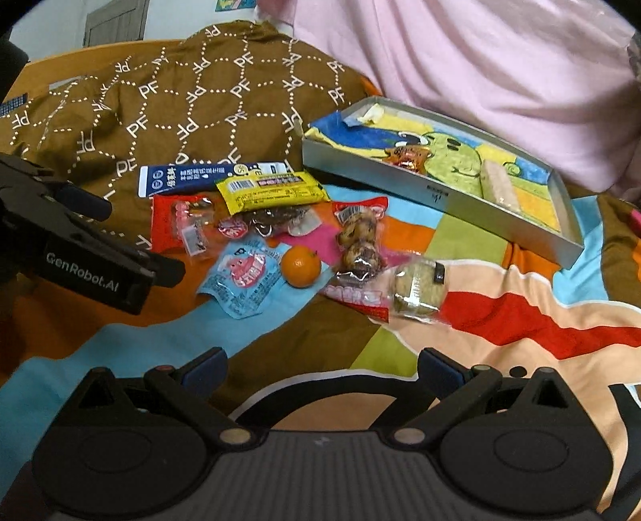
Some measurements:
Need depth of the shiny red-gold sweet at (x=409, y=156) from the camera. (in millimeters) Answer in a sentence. The estimated depth of the shiny red-gold sweet at (x=409, y=156) from the camera is 348 millimeters.
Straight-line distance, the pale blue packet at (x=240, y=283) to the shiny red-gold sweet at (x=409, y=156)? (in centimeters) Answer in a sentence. The straight-line distance between the pale blue packet at (x=240, y=283) and the shiny red-gold sweet at (x=409, y=156) is 26.3 centimeters.
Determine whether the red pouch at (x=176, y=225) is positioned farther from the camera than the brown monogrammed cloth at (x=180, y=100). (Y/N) N
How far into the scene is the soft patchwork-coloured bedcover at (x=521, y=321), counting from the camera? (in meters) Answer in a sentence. From where the picture was taken, the soft patchwork-coloured bedcover at (x=521, y=321) is about 0.222 meters away.
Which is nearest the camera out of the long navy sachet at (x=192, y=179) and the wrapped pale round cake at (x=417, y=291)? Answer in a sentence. Of the wrapped pale round cake at (x=417, y=291) and the long navy sachet at (x=192, y=179), the one nearer the lens is the wrapped pale round cake.
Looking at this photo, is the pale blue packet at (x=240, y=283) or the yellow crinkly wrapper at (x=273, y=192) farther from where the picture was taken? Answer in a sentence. Depth comparison of the pale blue packet at (x=240, y=283) and the yellow crinkly wrapper at (x=273, y=192): the farther is the yellow crinkly wrapper.
